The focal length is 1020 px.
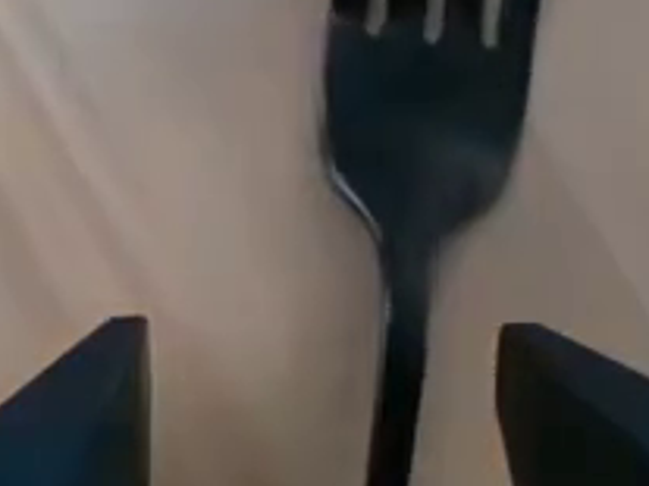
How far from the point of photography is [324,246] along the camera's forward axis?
0.122 metres

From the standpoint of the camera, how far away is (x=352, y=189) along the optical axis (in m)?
0.122

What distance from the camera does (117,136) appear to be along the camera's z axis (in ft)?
0.400

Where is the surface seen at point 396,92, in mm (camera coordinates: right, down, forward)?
(9, -18, 124)

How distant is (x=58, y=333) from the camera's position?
0.390ft

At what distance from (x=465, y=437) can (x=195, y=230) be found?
0.040 meters

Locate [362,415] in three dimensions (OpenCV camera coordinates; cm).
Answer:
(0.4, 2.0, 12.1)

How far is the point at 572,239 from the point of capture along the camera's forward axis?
125 mm

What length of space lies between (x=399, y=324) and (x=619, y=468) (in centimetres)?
4.3

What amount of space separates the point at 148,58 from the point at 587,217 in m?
0.057

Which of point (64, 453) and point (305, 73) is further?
point (305, 73)

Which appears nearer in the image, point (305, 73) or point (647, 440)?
point (647, 440)

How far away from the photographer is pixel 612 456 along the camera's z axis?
0.270 feet

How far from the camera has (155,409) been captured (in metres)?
0.119

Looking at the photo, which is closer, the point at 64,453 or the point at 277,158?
the point at 64,453

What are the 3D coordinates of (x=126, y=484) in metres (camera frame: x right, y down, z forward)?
(-0.017, 0.021, 0.089)

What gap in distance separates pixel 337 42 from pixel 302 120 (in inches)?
0.42

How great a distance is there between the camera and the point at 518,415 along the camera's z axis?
0.329 ft

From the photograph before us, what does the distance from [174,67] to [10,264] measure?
0.031 meters

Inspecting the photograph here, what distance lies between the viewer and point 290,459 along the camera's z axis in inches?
4.70
